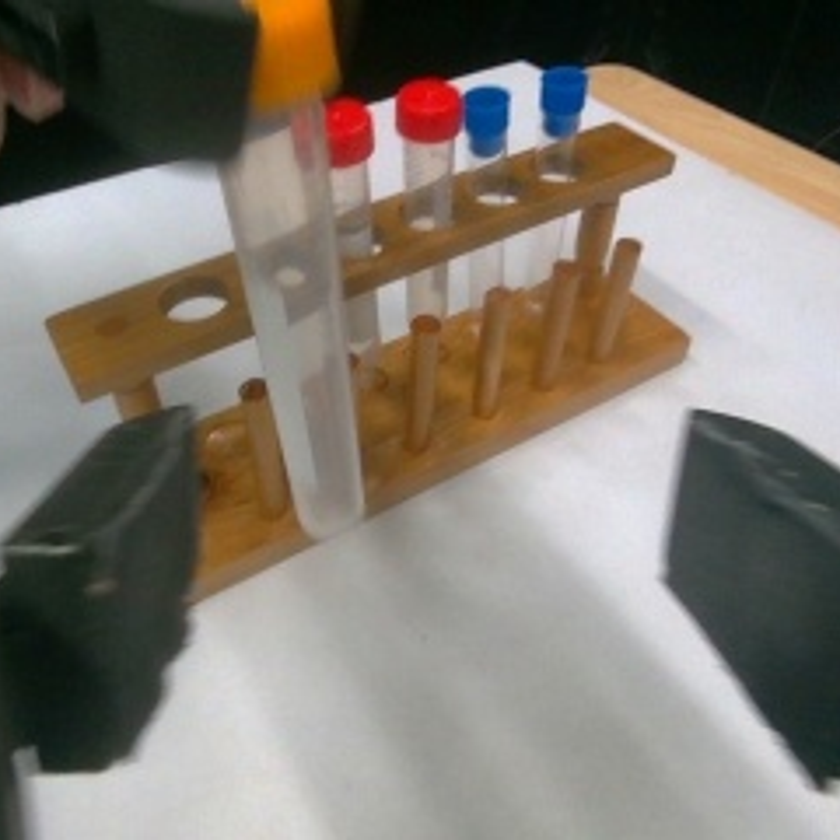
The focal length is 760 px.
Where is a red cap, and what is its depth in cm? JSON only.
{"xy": [428, 103], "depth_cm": 22.9}
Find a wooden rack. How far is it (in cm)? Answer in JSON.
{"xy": [477, 404], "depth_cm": 29.3}
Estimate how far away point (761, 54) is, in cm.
129.9
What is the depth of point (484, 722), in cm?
23.0
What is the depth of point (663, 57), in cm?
139.4
